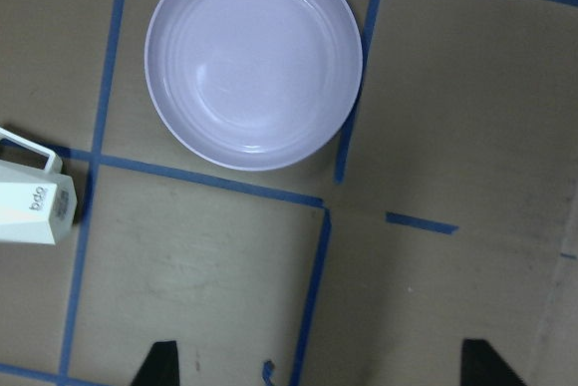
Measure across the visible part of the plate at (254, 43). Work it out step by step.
Actual size: about 20.0 cm
Edges: (144, 59), (361, 59)
Size in the image = 361 - 144 = 217 px
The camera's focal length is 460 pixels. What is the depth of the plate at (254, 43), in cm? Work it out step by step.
Distance from the camera = focal length * actual size / size in the image = 460 * 20.0 / 217 = 42.4 cm
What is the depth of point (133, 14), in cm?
44.3
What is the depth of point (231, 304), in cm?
47.8
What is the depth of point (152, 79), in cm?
42.9
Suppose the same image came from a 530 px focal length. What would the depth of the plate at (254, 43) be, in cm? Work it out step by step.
Distance from the camera = focal length * actual size / size in the image = 530 * 20.0 / 217 = 48.8 cm
